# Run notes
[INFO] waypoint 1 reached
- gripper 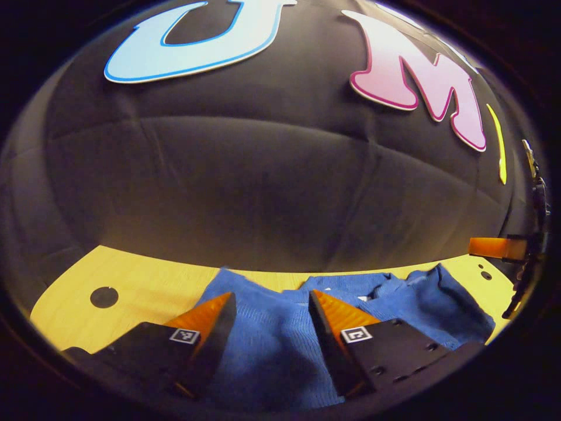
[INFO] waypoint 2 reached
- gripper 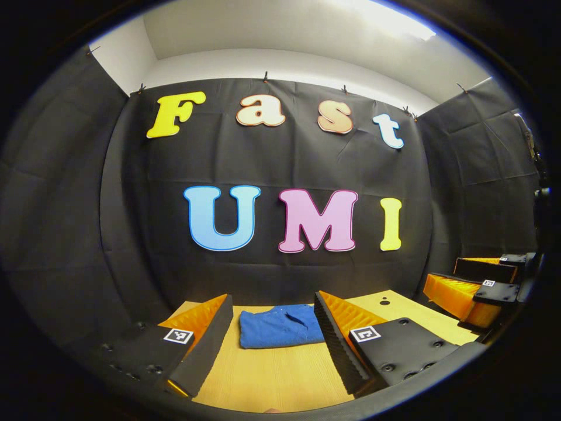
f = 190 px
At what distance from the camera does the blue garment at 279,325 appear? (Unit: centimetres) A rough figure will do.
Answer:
55
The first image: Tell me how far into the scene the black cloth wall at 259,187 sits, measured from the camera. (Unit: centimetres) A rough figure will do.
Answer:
21
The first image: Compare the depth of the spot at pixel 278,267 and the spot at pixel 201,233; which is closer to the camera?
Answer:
spot at pixel 201,233
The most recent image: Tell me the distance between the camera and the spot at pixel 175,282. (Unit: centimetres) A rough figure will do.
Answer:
76
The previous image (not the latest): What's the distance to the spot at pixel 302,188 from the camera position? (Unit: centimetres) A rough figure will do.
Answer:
22
